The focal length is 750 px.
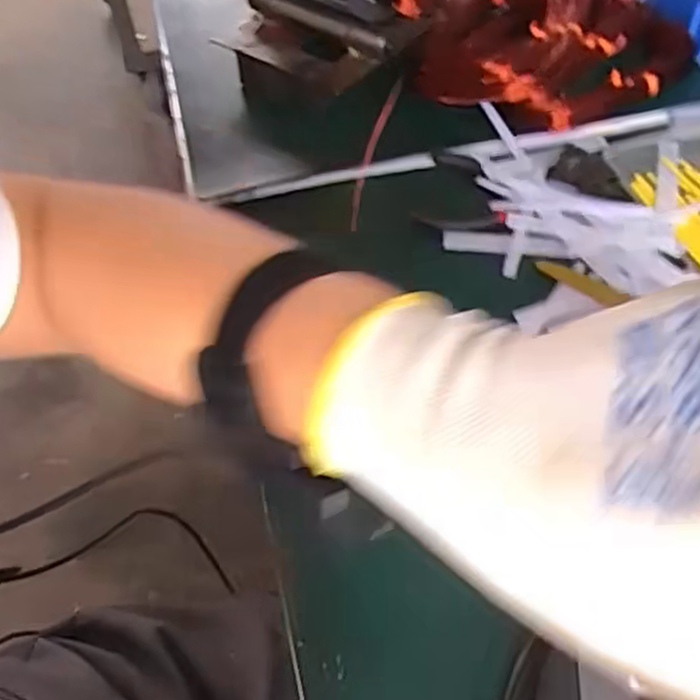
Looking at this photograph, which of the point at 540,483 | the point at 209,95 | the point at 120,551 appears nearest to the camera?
the point at 540,483

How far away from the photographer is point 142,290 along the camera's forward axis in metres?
0.26

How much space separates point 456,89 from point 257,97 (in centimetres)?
16.7

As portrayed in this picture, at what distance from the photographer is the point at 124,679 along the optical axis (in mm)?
519

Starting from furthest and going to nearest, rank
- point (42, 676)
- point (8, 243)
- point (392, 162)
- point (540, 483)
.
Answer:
point (392, 162) > point (42, 676) > point (8, 243) > point (540, 483)

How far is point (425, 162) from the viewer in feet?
1.81

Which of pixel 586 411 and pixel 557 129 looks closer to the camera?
pixel 586 411

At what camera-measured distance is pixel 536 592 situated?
0.17 meters

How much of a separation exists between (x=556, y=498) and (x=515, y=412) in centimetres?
2.3

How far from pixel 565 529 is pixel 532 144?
457 mm

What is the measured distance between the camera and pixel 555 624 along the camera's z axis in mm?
170

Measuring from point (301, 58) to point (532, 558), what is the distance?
1.649 feet

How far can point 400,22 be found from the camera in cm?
59.1

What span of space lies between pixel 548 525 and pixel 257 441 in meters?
0.22

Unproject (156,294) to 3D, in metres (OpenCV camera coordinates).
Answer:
(-0.066, -0.019, 0.260)

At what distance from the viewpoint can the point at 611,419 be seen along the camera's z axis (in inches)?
6.05

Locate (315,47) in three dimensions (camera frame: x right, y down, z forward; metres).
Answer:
(-0.028, -0.244, 0.602)

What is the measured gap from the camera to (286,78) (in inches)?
22.91

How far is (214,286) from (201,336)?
17 millimetres

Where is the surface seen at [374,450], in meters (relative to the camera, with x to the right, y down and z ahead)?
(0.006, 0.026, 0.197)

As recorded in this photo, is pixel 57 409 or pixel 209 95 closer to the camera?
pixel 209 95

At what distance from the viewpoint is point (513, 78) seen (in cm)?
54.0

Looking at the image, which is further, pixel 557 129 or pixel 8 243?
pixel 557 129
